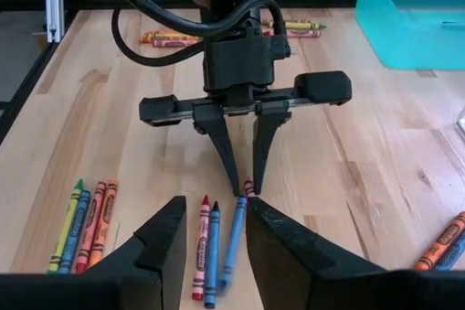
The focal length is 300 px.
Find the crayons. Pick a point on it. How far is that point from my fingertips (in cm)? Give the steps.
Where the fingertips would meet: pixel (221, 213), depth ≈ 10.9 cm
Crayons: pixel (215, 238), depth ≈ 24.9 cm
Forward = object depth - fingertip depth = 24.9 - 10.9 = 14.0 cm
Right of the fingertips ≈ 0.8 cm
Down from the fingertips ≈ 4.5 cm
Distance = √(forward² + right² + down²) = √(14.0² + 0.8² + 4.5²) = 14.7 cm
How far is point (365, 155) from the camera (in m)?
0.310
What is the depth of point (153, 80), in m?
0.398
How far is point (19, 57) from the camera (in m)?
1.950
